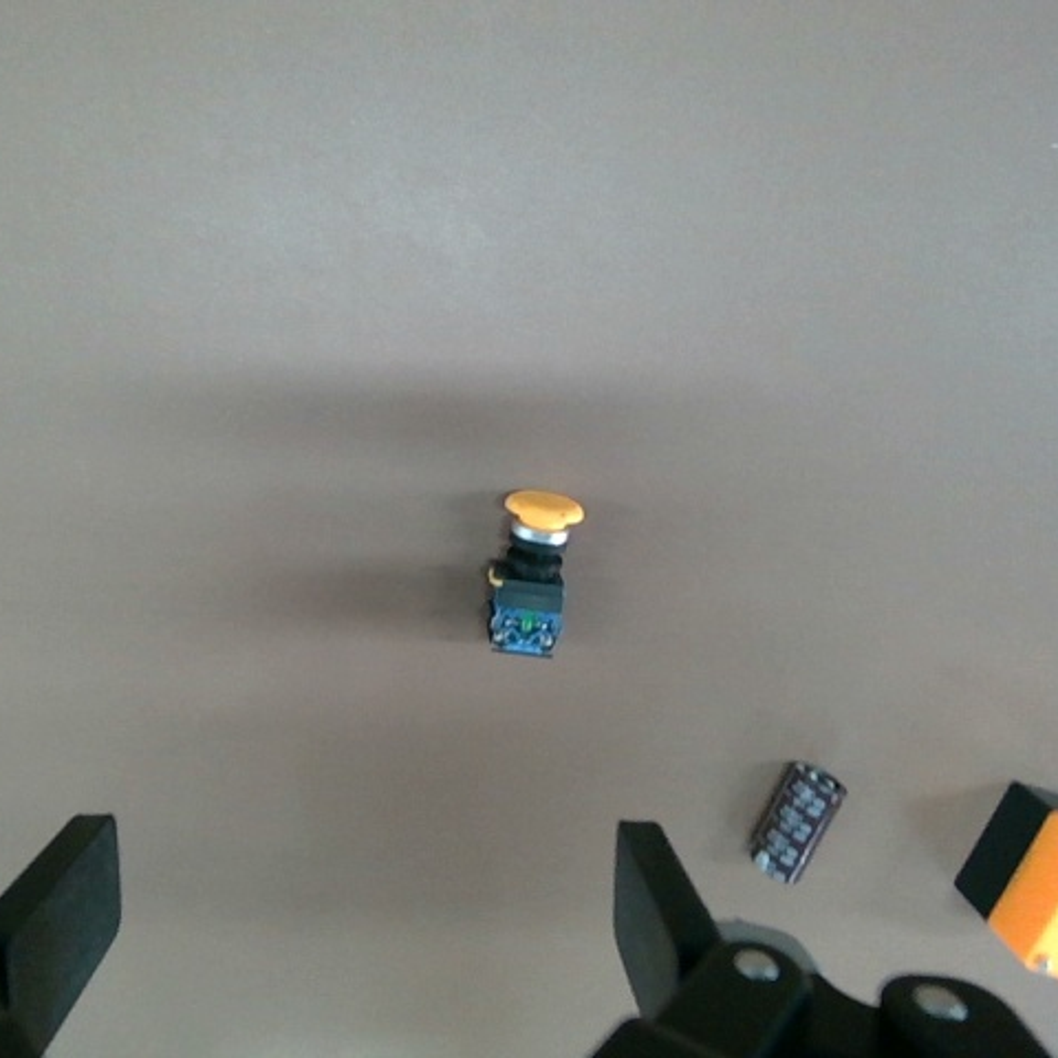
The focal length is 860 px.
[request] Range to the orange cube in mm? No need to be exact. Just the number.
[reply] 447
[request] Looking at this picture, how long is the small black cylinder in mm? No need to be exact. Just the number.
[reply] 66
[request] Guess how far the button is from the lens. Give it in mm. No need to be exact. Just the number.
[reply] 431
